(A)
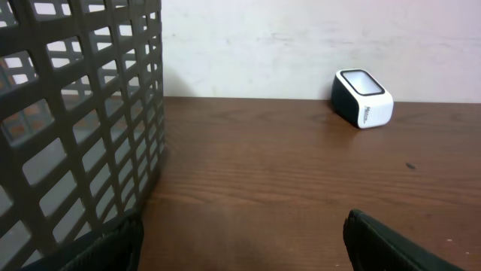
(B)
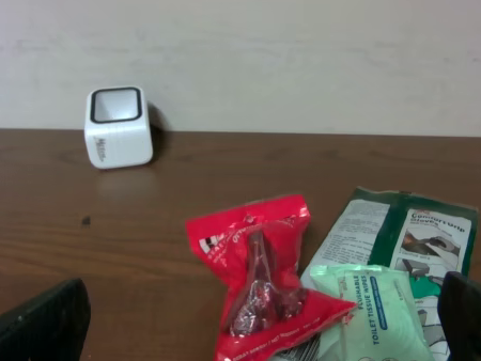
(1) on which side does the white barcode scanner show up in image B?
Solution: left
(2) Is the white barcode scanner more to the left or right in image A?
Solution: right
